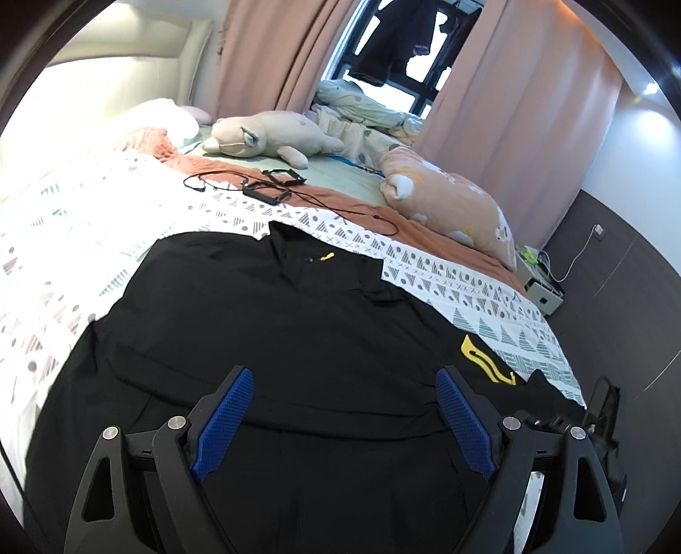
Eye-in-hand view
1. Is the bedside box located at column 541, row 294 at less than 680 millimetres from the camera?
no
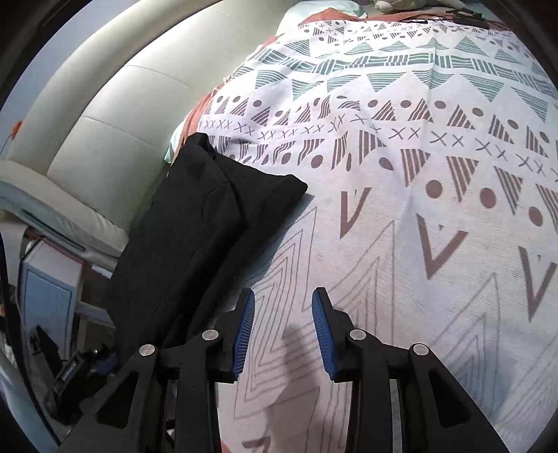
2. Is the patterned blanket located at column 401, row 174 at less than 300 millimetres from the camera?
yes
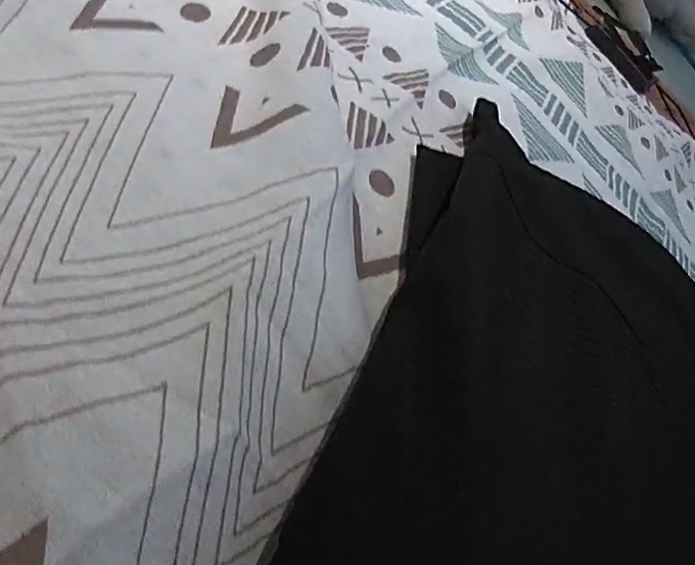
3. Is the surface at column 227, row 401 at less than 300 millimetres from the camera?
yes
